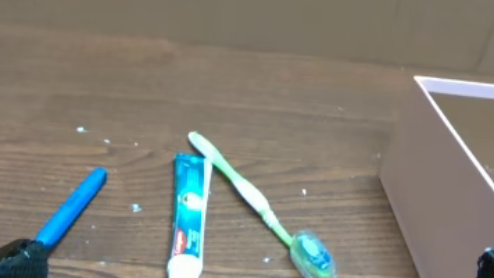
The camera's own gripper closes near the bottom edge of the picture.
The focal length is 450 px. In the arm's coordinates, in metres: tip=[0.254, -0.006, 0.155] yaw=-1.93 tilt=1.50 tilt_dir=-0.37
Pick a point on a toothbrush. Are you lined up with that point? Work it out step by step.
Toothbrush: pixel (310, 253)
Going straight down, the gripper lands: below the picture
Error right in the picture ≈ 0.058 m
Error up in the picture ≈ 0.144 m
Picture right, in the arm's axes = (cos(yaw), sin(yaw)) = (cos(-1.93), sin(-1.93)) = (-0.352, -0.936)
Picture up, in the arm's axes = (-sin(yaw), cos(yaw)) = (0.936, -0.352)
Move = error right × picture right + error up × picture up = 0.058 × (-0.352, -0.936) + 0.144 × (0.936, -0.352) = (0.114, -0.105) m
Target = tip + move = (0.254, -0.006) + (0.114, -0.105) = (0.368, -0.111) m
Length of the move = √(0.114² + (-0.105)²) = 0.155 m
Lined up (within 0.02 m)? 0.155 ≥ 0.02, so no
